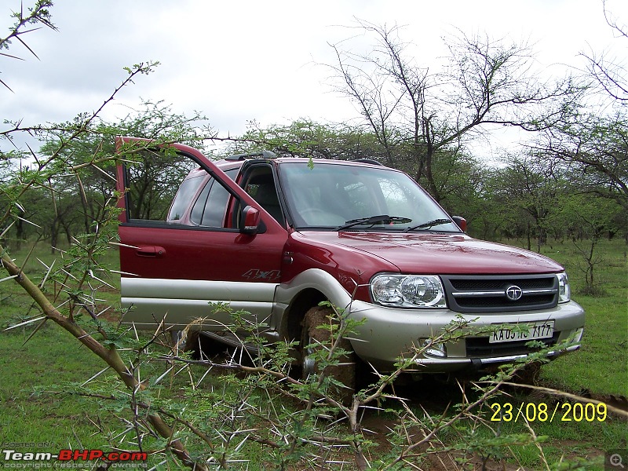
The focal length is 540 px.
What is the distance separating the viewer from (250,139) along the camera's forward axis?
2143mm

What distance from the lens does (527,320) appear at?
3.24 meters

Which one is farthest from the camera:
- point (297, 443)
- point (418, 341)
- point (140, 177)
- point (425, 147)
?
point (140, 177)

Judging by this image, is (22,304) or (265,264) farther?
(22,304)

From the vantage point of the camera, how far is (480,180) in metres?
16.7

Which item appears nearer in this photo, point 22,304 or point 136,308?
point 136,308

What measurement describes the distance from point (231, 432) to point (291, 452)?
0.17m

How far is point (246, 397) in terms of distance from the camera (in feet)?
4.85

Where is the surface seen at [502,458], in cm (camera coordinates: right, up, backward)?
(43, -52, -124)

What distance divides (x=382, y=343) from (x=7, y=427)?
2.24 m

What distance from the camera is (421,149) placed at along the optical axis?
8.14 metres

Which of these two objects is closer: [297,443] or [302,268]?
[297,443]

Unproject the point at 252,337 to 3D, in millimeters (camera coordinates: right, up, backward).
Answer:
(-205, -338, -1781)

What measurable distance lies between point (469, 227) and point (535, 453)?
21.1 meters

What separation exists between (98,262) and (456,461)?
43.6 inches

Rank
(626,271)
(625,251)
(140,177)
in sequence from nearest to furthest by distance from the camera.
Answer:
(140,177), (626,271), (625,251)

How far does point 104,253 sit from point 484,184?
58.6 ft

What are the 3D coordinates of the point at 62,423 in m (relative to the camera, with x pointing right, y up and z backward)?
(-1.54, -1.15, -3.29)

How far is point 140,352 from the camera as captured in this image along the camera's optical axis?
138 cm

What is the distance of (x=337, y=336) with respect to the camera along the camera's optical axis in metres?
1.43

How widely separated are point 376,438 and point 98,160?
2.22 meters

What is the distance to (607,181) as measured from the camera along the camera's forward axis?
5.16m

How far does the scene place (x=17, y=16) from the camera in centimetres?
167
